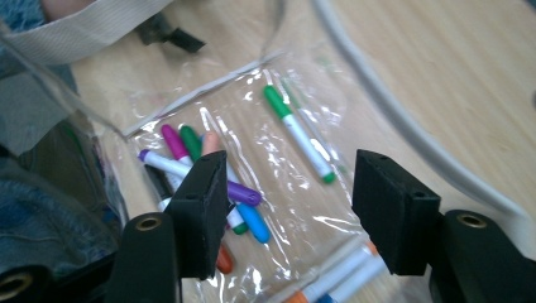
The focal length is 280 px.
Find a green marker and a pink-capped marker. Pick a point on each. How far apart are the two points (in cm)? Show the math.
Green marker: pixel (320, 166), depth: about 29.9 cm
Pink-capped marker: pixel (176, 144), depth: about 29.9 cm
Gap across the image: about 15.8 cm
Depth gap = 29.9 - 29.9 = 0.0 cm
Straight-line distance = sqrt(gap across the image^2 + depth gap^2) = sqrt(15.8^2 + 0.0^2) = 15.8 cm
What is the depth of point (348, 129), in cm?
32.7
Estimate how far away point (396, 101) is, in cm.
33.8
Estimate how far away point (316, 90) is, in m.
0.341
